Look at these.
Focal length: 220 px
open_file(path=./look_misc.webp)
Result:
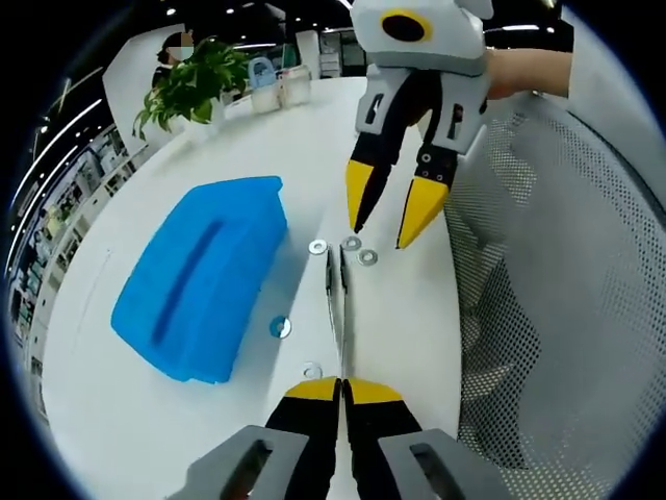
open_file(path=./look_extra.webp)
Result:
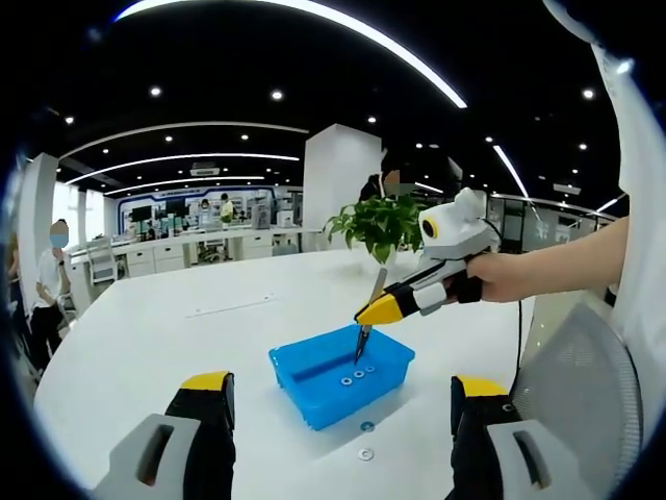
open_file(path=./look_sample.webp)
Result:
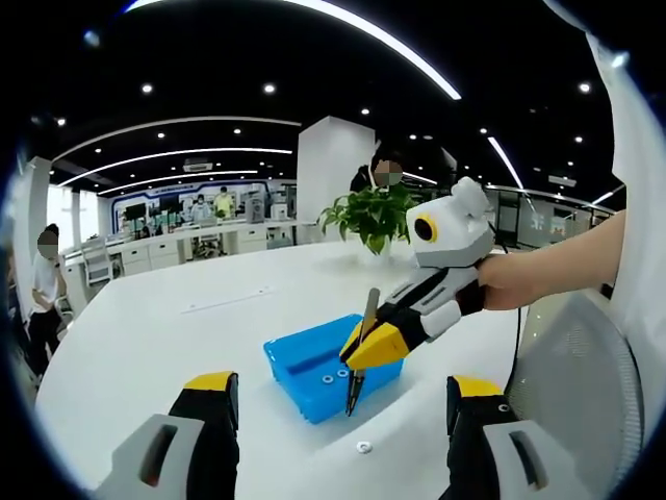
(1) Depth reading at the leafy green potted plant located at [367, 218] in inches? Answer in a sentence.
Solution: Seen from the camera, the leafy green potted plant located at [367, 218] lies at a depth of 29.2 inches.
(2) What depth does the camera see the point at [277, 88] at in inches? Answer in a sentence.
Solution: The point at [277, 88] is at a depth of 78.6 inches.
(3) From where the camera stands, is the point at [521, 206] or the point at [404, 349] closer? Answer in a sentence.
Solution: Comparing the point at [521, 206] with the point at [404, 349], the nearer to the camera is the point at [404, 349].
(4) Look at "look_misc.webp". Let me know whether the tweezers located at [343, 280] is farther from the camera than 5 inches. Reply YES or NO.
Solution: YES
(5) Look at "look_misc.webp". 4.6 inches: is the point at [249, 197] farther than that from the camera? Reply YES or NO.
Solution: YES
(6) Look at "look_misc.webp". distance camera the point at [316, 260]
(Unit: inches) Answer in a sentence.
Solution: The range from the camera to the point at [316, 260] is 7.1 inches.
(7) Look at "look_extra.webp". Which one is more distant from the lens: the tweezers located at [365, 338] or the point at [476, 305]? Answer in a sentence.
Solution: Ranking the tweezers located at [365, 338] and the point at [476, 305] by depth, the farther comes out as the point at [476, 305].
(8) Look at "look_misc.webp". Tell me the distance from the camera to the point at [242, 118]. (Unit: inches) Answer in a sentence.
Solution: The point at [242, 118] sits 22.2 inches from the camera.
